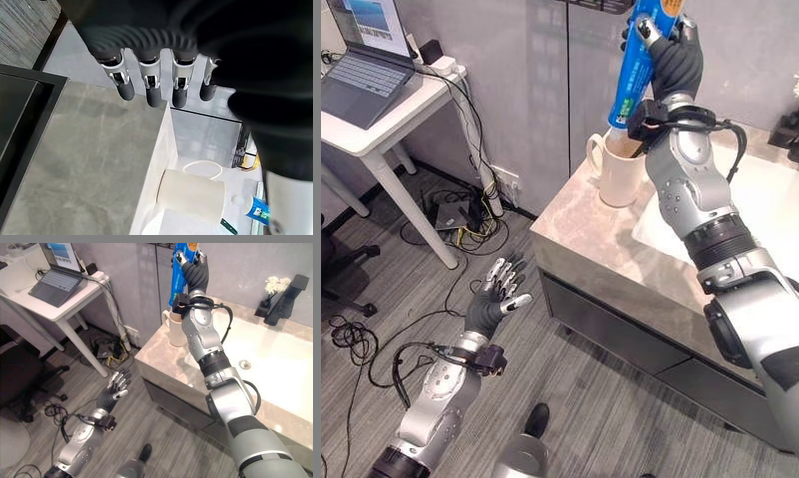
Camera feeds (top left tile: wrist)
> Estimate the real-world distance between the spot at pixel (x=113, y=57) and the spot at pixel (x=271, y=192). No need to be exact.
Roughly 11 centimeters in a straight line.
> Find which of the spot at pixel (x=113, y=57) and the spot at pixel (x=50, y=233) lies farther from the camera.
That would be the spot at pixel (x=50, y=233).
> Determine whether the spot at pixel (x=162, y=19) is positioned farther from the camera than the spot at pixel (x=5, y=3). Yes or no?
no
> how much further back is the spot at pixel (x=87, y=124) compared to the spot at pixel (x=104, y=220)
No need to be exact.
4 centimeters farther.
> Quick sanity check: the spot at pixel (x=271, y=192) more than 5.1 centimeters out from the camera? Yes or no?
yes
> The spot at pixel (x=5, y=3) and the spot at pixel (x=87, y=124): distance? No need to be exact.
Just about 75 centimeters.
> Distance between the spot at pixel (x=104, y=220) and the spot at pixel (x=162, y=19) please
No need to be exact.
Best guess: 24 centimeters.
